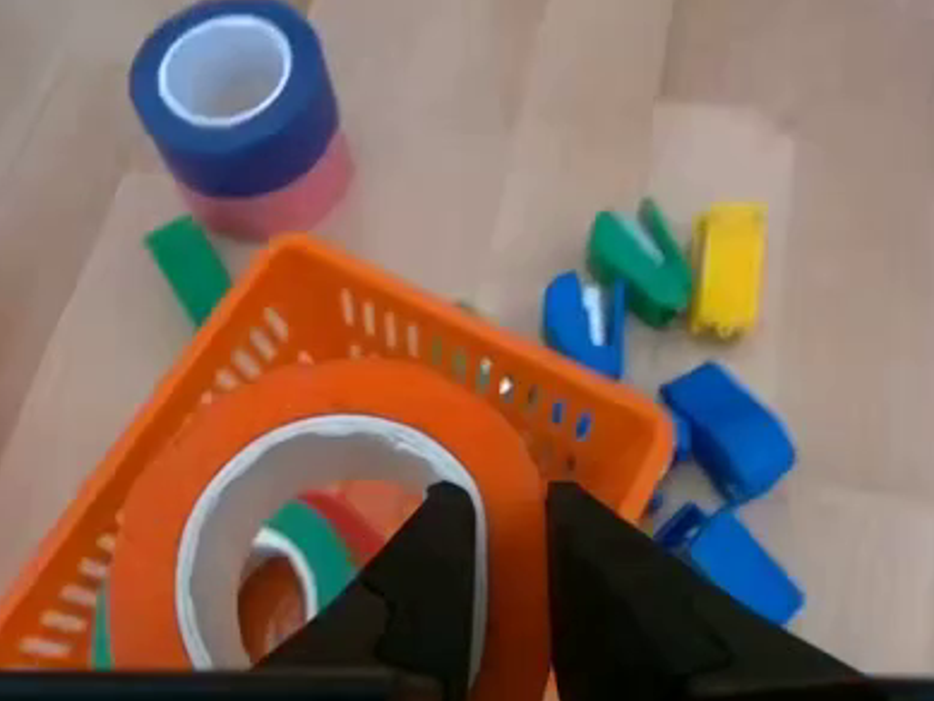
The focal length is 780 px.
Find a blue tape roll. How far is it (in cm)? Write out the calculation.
Location: (234, 97)
Opposite edges: (193, 6), (283, 186)
Span in pixels = √((283 - 193)² + (186 - 6)²) = 201 px
Real span ≈ 6.3 cm
Distance from the camera = focal length × real span / span in pixels = 780 × 6.3 / 201 = 24.4 cm
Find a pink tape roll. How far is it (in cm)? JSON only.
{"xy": [286, 210], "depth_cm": 25.5}
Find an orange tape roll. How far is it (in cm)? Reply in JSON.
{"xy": [356, 418], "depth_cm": 10.9}
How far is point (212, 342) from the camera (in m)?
0.191
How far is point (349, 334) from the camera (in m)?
0.222
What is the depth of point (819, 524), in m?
0.216
